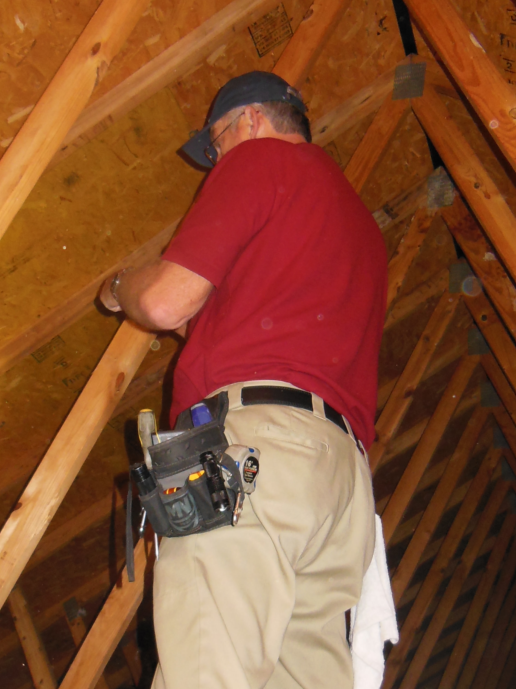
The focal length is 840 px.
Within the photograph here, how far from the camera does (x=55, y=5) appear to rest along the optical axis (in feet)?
7.53

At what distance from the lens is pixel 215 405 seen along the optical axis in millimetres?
1520

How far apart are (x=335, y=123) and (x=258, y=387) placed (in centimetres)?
194

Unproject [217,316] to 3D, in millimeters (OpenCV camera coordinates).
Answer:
(-83, -55, 1690)

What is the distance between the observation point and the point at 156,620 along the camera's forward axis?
53.7 inches

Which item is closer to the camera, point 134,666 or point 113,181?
point 113,181

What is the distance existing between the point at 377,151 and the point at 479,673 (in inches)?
213

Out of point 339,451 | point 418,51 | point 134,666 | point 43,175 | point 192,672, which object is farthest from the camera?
point 134,666

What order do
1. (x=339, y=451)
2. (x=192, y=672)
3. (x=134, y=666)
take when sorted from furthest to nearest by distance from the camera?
(x=134, y=666)
(x=339, y=451)
(x=192, y=672)

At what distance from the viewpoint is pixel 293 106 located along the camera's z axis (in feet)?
6.90

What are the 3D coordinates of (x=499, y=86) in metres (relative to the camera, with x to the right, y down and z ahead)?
(0.69, -0.73, 2.56)

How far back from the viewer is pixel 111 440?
3745mm

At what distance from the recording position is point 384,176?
3.79 metres

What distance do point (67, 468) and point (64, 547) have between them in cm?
203

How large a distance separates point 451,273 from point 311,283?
2.97 metres

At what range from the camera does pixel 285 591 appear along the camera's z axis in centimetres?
138

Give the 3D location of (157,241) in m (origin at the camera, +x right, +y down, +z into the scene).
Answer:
(-0.36, -0.36, 3.01)

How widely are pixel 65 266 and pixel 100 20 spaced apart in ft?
3.02

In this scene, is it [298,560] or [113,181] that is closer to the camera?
[298,560]

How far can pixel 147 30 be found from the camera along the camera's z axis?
2.51 m

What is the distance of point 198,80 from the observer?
8.87ft

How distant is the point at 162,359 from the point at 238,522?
209 centimetres

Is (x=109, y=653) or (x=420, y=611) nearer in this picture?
(x=109, y=653)
